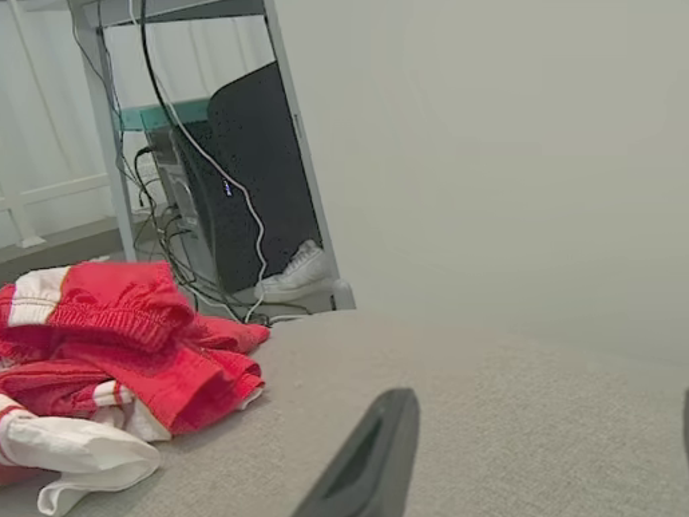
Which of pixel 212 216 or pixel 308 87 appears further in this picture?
pixel 212 216

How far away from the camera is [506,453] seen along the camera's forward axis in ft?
1.115

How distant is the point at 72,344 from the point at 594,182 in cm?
52.8

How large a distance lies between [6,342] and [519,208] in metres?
0.549

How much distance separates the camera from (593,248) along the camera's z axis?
744 millimetres

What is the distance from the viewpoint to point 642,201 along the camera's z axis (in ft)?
2.215

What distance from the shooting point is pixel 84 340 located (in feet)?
1.502

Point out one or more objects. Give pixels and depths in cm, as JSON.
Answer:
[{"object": "garment", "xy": [82, 383], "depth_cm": 43.6}]

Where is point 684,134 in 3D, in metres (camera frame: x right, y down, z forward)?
(0.333, -0.131, 0.619)

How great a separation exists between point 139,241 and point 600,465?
1.941 m

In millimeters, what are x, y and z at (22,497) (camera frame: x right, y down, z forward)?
(-185, 142, 436)

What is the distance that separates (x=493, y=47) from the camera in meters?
0.782

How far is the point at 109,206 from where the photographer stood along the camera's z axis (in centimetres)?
281.4

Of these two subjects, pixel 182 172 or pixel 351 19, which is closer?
pixel 351 19

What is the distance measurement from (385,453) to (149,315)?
0.377 metres

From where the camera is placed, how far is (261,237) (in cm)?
189.3

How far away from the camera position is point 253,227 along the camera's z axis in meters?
1.946

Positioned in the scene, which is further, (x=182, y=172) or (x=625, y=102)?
(x=182, y=172)
